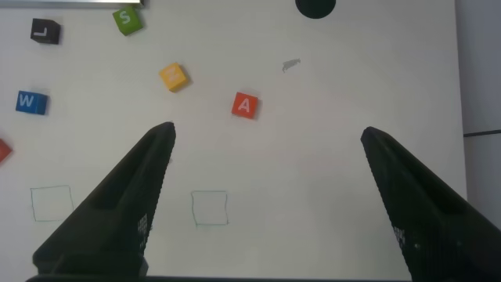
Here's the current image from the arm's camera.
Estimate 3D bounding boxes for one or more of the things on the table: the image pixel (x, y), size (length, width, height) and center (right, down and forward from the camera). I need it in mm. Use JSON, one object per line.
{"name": "blue letter cube", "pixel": [27, 102], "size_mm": [32, 29, 16], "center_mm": [-311, -54, 359]}
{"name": "black letter cube", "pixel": [45, 31], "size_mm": [32, 30, 17], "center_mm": [-293, -156, 363]}

